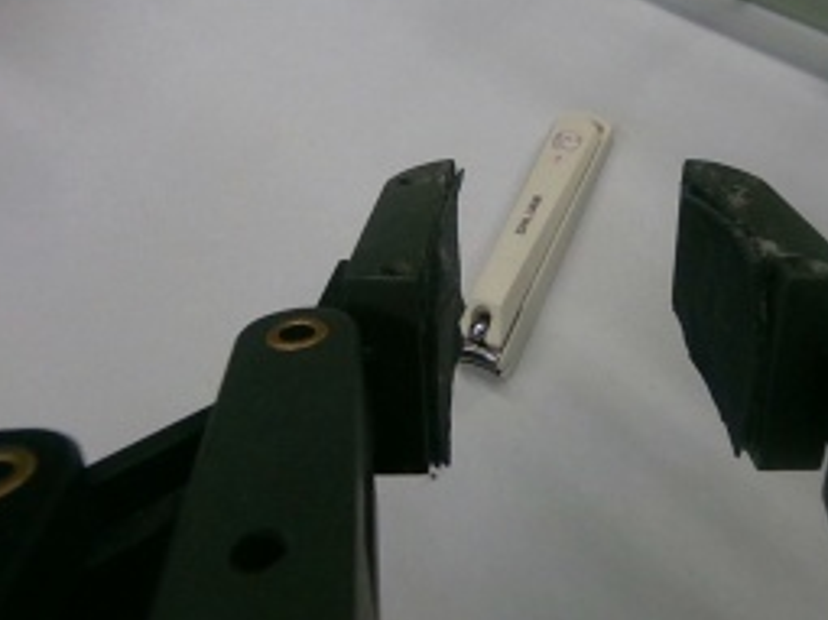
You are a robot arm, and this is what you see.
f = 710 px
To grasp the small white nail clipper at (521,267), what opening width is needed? About 15 mm across.
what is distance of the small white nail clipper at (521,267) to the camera Approximately 161 mm.
